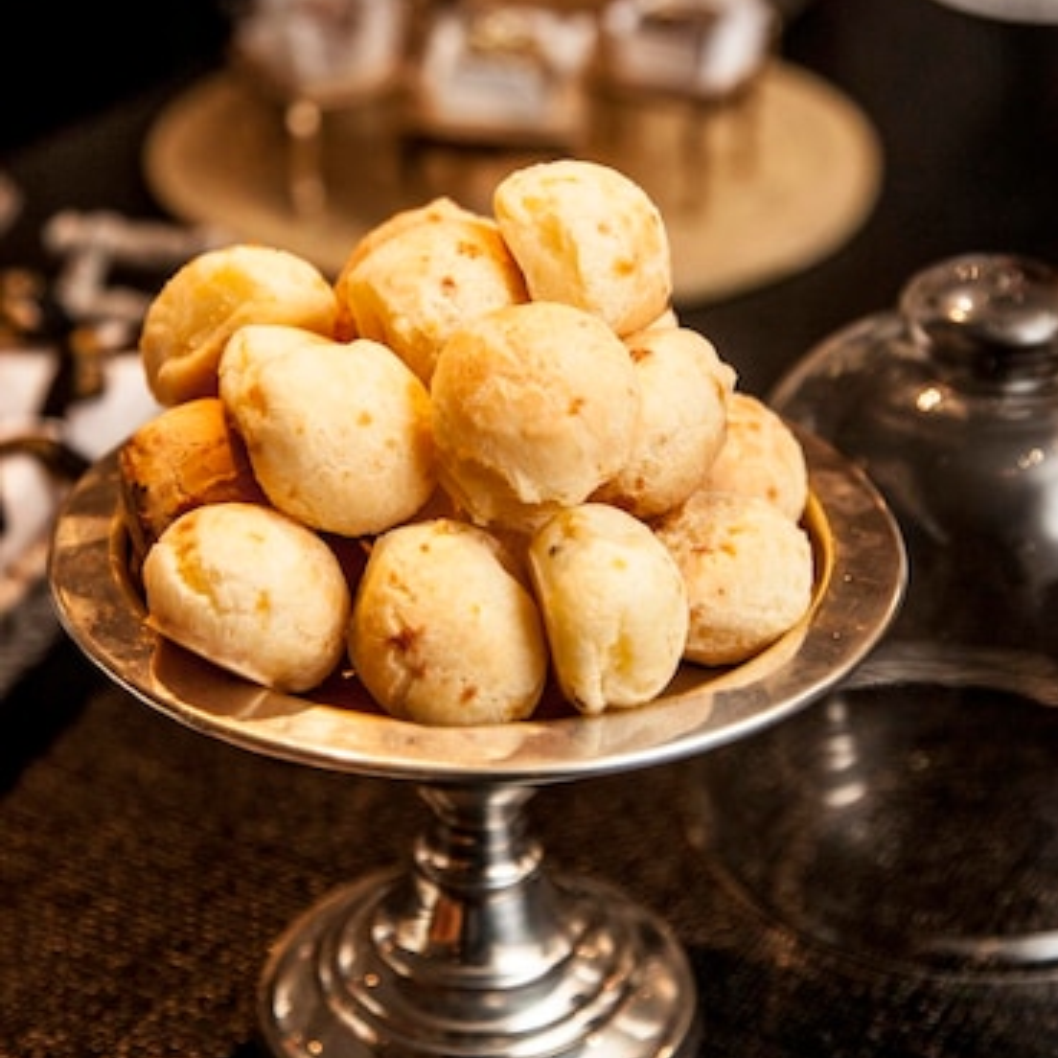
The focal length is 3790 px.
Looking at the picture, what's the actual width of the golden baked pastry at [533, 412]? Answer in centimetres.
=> About 4.6cm.
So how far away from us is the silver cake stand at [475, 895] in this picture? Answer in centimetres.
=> About 93.9cm.
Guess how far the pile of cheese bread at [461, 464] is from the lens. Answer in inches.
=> About 32.8in.
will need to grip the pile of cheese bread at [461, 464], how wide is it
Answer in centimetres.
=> About 15.2cm.
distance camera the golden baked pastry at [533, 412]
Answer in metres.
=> About 0.814m.
